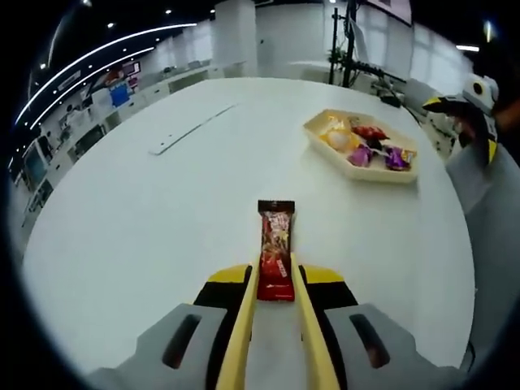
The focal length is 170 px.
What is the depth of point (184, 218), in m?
0.178
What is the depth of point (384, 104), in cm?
51.7
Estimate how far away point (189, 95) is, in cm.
61.9
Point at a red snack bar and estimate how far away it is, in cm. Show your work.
Position in the image: (277, 244)
Endpoints: (261, 250), (290, 250)
Size in the image = 290 - 261 = 29 px
Physical size ≈ 2.6 cm
Distance from the camera = focal length · physical size / size in the image = 170 · 2.6 / 29 = 15.2 cm
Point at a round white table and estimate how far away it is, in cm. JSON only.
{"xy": [145, 227], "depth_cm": 16.6}
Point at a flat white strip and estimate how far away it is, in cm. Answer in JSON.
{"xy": [191, 130], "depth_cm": 33.5}
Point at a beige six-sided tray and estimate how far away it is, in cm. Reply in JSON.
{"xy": [324, 118], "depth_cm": 30.2}
